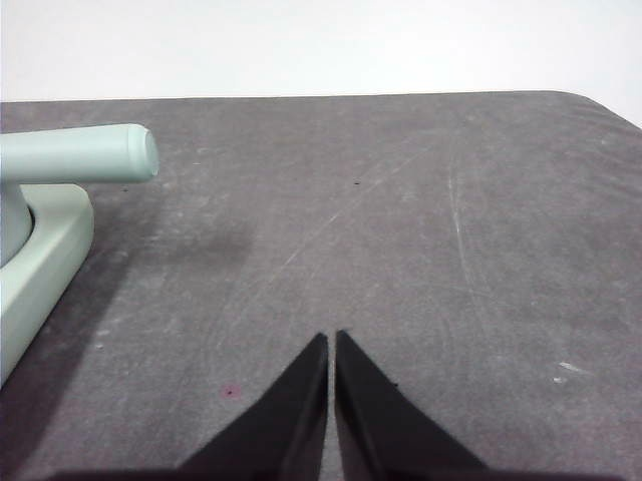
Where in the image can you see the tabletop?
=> 401,229
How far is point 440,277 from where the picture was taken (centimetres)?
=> 33.1
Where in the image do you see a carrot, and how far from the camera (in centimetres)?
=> Not in the image
